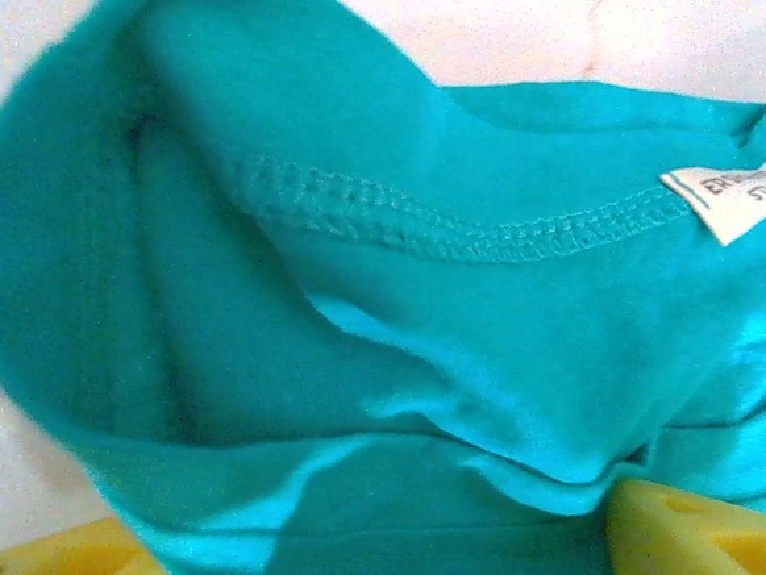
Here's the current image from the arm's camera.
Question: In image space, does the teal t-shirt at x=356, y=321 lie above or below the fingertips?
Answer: above

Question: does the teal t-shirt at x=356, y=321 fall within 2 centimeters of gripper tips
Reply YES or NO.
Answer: NO

